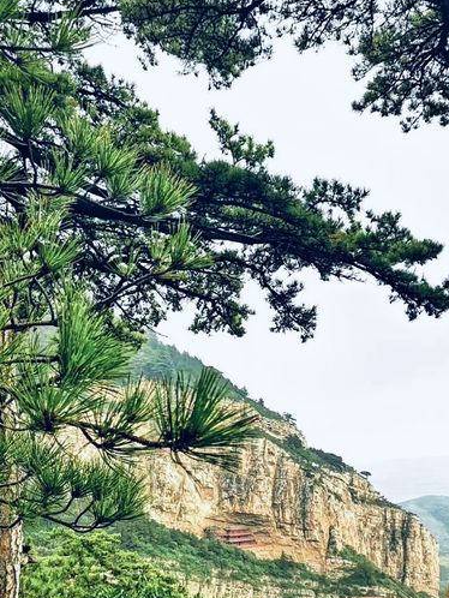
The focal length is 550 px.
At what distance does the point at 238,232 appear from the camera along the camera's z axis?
572 centimetres

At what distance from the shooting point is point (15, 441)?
2.27 m

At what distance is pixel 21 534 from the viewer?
436cm

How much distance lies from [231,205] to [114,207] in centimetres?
166

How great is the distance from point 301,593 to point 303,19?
6644cm

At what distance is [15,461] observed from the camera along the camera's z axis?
7.31 ft

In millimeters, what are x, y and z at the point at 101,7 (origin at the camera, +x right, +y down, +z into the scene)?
(-1244, -2927, 6146)

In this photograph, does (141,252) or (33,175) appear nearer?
(33,175)

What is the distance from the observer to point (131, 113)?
6.27m

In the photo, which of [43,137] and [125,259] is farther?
[125,259]

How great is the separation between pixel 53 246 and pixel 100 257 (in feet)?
8.42

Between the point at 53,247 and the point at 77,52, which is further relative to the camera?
the point at 77,52

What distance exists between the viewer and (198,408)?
175 cm

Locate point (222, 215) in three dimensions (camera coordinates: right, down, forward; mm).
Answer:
(-12, -814, 5701)

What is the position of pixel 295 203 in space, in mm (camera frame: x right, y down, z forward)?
(710, -916, 5568)

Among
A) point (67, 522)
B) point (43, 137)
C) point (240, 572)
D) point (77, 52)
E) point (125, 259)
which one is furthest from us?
point (240, 572)

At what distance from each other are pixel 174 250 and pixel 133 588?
487 cm

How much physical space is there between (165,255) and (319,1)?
524cm

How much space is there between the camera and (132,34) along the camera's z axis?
257 inches

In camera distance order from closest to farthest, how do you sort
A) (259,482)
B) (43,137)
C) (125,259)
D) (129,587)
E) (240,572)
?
(43,137), (125,259), (129,587), (240,572), (259,482)

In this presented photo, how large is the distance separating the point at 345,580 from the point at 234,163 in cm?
7540

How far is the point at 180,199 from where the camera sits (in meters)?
3.36

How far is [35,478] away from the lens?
2.29m
